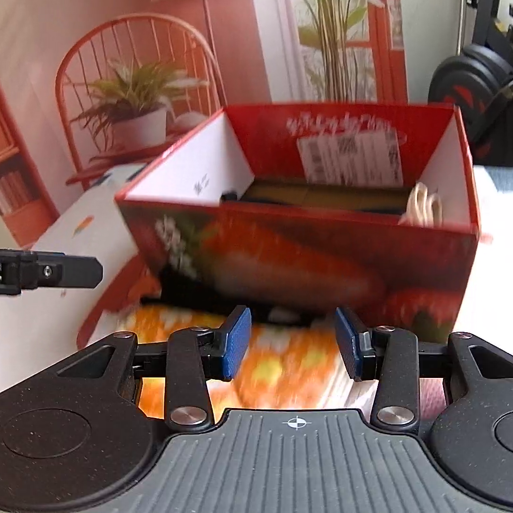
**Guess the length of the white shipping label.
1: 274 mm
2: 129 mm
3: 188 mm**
2

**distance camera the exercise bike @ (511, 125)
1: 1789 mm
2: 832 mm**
2

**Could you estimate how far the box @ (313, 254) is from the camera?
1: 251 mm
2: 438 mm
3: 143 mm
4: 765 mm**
1

